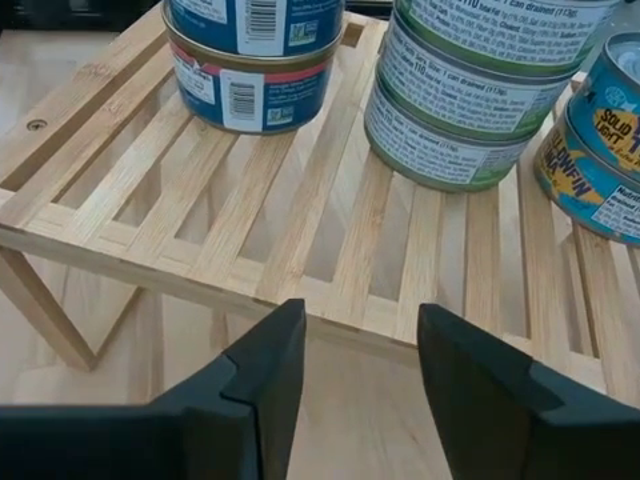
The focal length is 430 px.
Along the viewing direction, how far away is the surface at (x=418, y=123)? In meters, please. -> around 0.191 m
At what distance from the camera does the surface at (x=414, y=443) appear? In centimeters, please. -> around 29.9 cm
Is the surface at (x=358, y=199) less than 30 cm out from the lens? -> yes
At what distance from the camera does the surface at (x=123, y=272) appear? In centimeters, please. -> around 17.3 cm
